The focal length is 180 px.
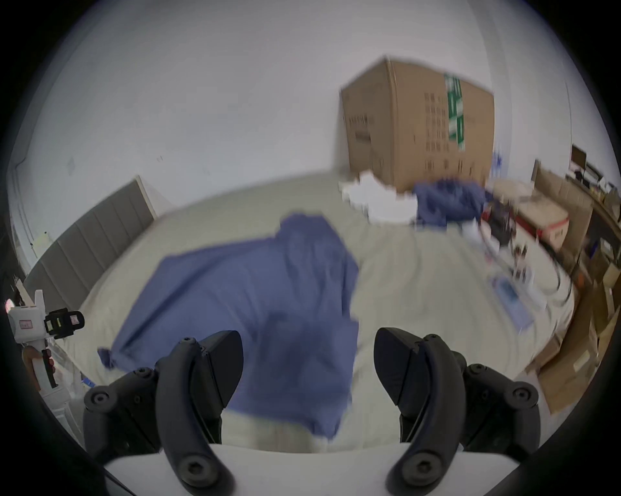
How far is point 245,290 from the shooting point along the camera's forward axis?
0.39 metres

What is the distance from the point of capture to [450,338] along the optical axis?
22.4cm

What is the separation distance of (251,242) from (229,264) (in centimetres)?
10.0

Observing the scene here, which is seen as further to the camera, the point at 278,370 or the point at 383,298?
the point at 383,298

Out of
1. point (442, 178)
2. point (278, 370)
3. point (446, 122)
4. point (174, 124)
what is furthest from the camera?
point (174, 124)

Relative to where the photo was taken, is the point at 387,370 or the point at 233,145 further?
the point at 233,145

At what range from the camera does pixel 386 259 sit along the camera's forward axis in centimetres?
39.4

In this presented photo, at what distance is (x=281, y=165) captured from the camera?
1071mm

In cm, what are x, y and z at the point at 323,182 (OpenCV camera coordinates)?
(6.4, -32.8, 87.0)

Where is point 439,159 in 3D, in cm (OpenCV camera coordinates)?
(45.8, -31.6, 49.9)

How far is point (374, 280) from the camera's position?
355 millimetres

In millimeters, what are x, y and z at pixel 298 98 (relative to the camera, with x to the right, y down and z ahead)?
(-71, -861, 825)

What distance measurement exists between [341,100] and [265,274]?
3.490 ft

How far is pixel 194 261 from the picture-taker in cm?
50.5

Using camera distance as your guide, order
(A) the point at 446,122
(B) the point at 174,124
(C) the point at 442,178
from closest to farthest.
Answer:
(A) the point at 446,122 → (C) the point at 442,178 → (B) the point at 174,124

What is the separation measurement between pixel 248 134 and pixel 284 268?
94.7cm

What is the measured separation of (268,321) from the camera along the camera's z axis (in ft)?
1.04

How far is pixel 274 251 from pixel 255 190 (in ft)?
2.05

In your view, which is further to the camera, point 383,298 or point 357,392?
point 383,298

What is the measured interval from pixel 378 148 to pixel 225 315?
2.391 ft

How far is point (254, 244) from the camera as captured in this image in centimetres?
52.1

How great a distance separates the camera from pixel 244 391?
215mm

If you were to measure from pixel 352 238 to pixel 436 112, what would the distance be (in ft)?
1.72
